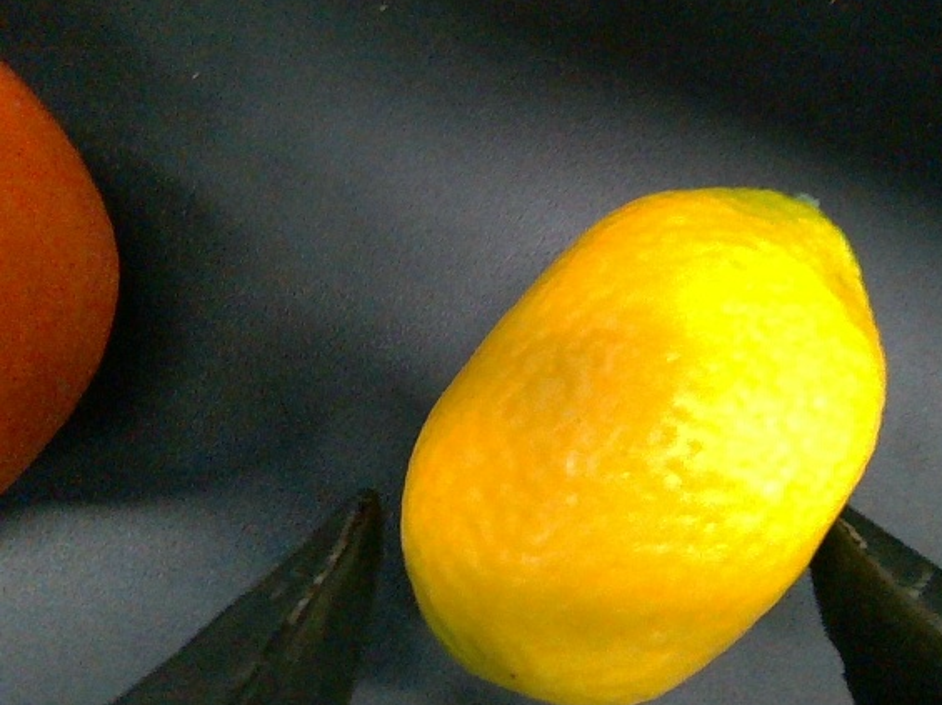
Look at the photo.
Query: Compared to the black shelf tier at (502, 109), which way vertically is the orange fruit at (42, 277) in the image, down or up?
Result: down
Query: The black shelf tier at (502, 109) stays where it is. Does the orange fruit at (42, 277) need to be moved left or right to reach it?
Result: right
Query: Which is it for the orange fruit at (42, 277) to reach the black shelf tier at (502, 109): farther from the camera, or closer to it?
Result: farther
